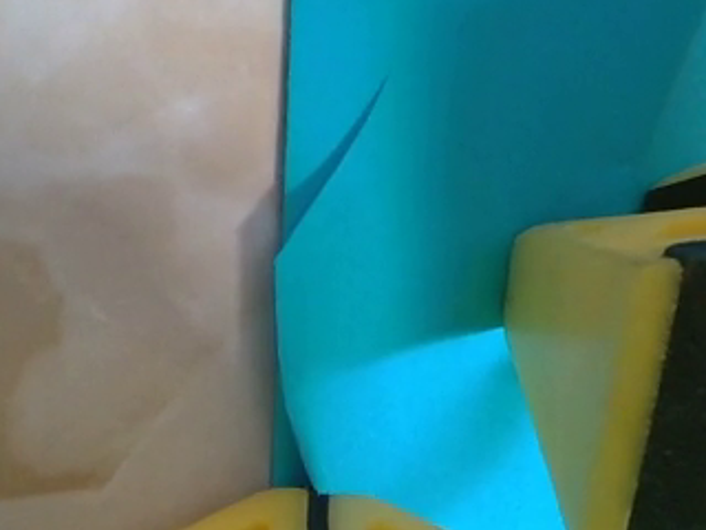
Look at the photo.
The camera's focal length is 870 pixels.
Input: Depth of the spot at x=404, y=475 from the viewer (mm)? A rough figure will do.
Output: Somewhere near 110 millimeters.
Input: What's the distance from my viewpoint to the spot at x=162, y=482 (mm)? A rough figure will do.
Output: Estimated at 87 millimeters.
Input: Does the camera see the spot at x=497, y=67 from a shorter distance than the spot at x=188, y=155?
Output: no
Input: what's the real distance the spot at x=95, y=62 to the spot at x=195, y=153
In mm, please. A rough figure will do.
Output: Just about 13 millimeters.
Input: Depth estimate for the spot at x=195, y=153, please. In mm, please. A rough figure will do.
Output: That's 82 millimeters.
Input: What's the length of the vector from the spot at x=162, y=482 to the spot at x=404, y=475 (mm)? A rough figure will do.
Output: Approximately 35 millimeters.
